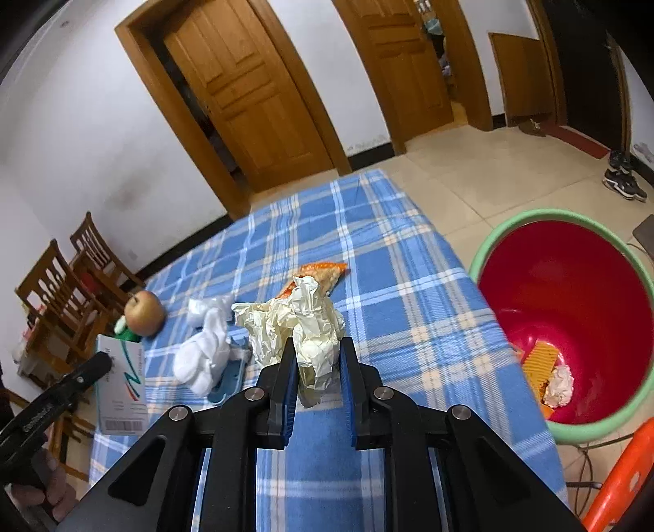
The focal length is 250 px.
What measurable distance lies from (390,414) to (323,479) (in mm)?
110

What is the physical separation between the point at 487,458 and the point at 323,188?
39.8 centimetres

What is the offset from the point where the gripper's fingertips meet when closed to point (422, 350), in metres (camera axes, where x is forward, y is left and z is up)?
(0.037, -0.071, -0.014)

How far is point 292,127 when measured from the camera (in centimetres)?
166.5

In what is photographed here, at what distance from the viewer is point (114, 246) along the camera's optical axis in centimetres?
180.4

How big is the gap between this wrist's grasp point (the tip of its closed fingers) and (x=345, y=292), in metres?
0.109

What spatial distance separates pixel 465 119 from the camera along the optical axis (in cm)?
175.3

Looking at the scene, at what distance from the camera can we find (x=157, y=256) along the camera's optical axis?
1.982 meters

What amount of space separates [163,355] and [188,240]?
6.339 ft

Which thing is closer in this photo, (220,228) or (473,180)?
(473,180)

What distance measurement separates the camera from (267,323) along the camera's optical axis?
123mm

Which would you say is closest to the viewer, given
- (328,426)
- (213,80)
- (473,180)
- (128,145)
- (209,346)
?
(328,426)

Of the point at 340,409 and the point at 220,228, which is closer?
the point at 340,409

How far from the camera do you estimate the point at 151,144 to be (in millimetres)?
1308

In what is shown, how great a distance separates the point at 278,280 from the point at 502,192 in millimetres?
1288

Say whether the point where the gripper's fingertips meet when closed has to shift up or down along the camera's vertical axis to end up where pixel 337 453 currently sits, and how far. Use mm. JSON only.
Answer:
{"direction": "down", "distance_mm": 78}

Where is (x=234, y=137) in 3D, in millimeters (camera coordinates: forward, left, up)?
(1776, 722, 1187)

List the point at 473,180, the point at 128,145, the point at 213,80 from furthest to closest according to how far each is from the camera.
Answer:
the point at 213,80
the point at 128,145
the point at 473,180

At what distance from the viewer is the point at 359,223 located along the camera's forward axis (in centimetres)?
29.1

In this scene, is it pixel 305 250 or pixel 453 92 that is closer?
pixel 305 250

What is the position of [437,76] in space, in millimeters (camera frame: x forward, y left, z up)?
(1511, -1023, 1801)

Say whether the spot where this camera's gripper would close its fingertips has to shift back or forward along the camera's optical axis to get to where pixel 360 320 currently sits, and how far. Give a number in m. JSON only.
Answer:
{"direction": "forward", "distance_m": 0.078}

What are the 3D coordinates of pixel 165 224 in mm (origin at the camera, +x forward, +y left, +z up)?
(1778, 1299, 465)

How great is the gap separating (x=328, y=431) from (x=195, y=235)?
6.899ft

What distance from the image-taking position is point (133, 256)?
1924 mm

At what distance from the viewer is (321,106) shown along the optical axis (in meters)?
1.369

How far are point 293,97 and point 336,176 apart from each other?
699 mm
